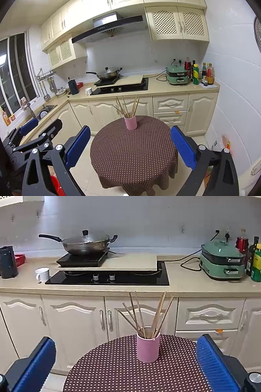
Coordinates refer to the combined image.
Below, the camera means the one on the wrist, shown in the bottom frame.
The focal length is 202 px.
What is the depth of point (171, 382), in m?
0.58
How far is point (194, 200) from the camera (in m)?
1.33
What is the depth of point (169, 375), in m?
0.61
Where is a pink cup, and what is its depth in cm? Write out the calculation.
Location: (148, 348)
Edge pixels: (136, 348), (159, 348)
Apparent size = 159 - 136 = 23 px
True size ≈ 7.8 cm
Distance = focal length * true size / apparent size = 202 * 7.8 / 23 = 68.5 cm
